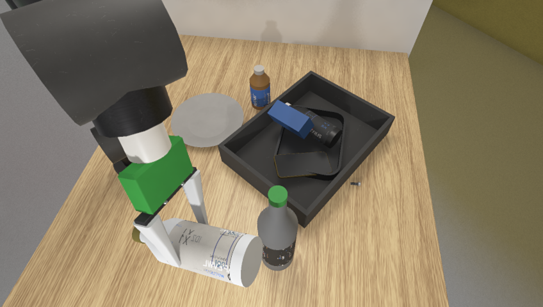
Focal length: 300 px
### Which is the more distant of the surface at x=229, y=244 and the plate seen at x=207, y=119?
the plate seen at x=207, y=119

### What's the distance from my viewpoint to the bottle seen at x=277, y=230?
52.1 cm

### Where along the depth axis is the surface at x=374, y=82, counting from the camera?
104.4 cm

